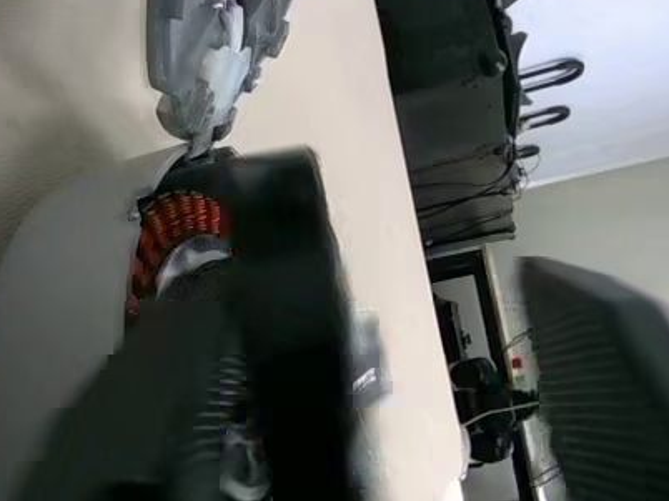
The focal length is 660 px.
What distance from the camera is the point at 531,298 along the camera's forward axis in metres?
0.10

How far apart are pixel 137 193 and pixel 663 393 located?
0.258 ft

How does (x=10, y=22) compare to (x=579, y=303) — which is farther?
(x=10, y=22)

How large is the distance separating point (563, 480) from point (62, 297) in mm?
72

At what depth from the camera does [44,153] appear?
116mm

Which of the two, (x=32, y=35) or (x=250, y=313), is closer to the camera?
(x=250, y=313)

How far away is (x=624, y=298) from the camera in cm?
8.2

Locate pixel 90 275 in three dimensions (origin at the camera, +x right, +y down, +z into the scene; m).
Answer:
(-0.034, 0.004, 0.092)

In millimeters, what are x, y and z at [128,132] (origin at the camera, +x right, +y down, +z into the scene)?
(-46, -27, 145)

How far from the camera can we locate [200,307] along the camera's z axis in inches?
3.55

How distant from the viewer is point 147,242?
105 millimetres

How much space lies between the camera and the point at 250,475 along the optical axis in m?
0.10

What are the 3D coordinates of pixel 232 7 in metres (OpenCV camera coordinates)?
(-0.017, -0.040, 0.107)

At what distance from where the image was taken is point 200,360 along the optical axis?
77 millimetres

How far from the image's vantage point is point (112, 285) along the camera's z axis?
0.296 ft

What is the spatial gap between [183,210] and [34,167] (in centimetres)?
2.8

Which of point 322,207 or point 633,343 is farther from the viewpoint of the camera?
point 322,207

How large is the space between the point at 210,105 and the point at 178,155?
0.46 inches

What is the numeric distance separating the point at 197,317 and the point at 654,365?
55mm

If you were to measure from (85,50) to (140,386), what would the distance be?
0.290 feet

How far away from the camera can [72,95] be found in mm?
127

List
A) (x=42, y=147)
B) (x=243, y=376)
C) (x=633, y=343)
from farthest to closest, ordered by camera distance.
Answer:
(x=42, y=147), (x=243, y=376), (x=633, y=343)

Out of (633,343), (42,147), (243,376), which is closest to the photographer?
(633,343)
